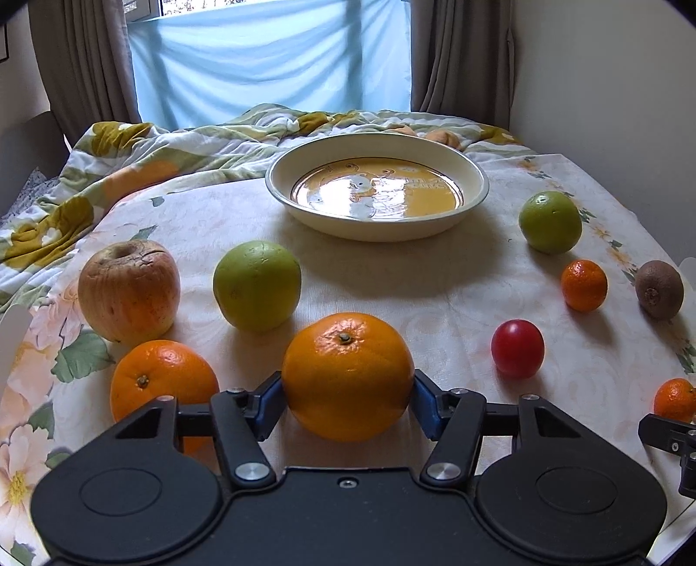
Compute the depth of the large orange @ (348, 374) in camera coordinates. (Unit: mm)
112 mm
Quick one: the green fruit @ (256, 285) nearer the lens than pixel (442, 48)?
yes
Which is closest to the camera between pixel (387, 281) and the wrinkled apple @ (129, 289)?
the wrinkled apple @ (129, 289)
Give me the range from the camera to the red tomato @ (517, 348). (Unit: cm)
14.8 cm
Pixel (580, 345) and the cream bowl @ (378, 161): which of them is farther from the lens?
the cream bowl @ (378, 161)
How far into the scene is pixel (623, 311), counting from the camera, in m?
0.186 m
